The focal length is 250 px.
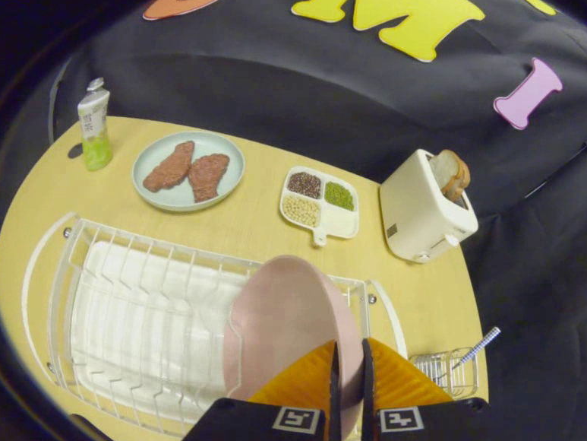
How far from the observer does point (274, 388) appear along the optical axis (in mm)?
84

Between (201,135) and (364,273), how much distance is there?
475 millimetres

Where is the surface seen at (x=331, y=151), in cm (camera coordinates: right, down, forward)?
(9.3, -21.3, 63.1)

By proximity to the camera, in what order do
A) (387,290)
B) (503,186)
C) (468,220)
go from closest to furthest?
1. (468,220)
2. (387,290)
3. (503,186)

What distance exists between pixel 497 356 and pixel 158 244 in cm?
107.4

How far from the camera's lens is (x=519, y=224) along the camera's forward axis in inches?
24.74

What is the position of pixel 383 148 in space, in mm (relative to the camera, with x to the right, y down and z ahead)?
(229, -229, 606)

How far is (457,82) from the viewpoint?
0.395 metres

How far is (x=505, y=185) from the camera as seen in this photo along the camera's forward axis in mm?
625

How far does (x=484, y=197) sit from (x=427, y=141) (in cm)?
38.7

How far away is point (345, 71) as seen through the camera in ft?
1.434

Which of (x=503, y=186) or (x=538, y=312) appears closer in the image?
(x=538, y=312)

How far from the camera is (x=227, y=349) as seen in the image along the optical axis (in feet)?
0.781

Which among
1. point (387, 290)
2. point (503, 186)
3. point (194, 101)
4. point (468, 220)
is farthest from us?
point (503, 186)

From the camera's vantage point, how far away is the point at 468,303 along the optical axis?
17.35 inches

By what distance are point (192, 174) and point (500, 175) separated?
891mm

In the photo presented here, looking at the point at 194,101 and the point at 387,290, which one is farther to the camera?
the point at 194,101

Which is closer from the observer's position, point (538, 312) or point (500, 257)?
point (538, 312)

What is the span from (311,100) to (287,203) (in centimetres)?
29.3

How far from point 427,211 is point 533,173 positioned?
0.657 m

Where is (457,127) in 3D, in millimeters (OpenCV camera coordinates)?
(414, -309, 505)

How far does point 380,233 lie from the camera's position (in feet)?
1.648

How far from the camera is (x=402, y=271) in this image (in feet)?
1.494
